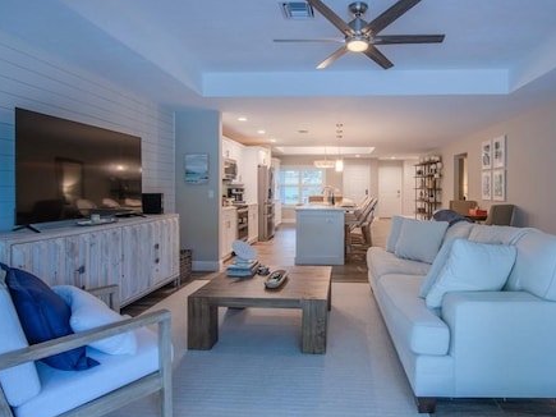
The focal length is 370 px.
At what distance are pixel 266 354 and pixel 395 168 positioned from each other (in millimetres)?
12541

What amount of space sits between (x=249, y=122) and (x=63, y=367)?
516 cm

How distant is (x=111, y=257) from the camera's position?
3521 millimetres

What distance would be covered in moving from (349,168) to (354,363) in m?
11.4

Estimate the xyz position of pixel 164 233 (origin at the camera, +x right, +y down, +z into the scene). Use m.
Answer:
(-1.27, 0.29, 4.44)

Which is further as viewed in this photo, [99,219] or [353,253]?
[353,253]

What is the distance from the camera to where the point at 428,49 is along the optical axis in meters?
3.62

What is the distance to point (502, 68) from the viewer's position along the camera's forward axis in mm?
4057

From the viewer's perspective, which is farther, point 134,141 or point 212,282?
point 134,141

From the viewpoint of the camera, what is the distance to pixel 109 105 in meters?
4.33

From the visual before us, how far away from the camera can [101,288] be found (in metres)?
2.45

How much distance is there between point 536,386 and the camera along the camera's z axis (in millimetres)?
1785

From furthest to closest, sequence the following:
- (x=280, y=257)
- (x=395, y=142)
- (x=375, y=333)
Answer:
(x=395, y=142) → (x=280, y=257) → (x=375, y=333)

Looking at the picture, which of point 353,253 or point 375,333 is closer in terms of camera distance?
point 375,333

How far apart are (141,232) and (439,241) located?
3.03m

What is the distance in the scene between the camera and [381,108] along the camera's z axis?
501 cm

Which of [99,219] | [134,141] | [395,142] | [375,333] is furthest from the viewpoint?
[395,142]

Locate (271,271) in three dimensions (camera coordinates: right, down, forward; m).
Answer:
(-0.04, 0.60, 3.50)

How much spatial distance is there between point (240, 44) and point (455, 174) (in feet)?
21.9

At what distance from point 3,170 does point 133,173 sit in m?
1.30

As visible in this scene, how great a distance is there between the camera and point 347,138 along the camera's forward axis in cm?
830

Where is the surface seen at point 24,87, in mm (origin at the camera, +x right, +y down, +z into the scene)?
(-1979, -956, 3254)

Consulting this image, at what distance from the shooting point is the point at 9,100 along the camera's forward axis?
3.10m
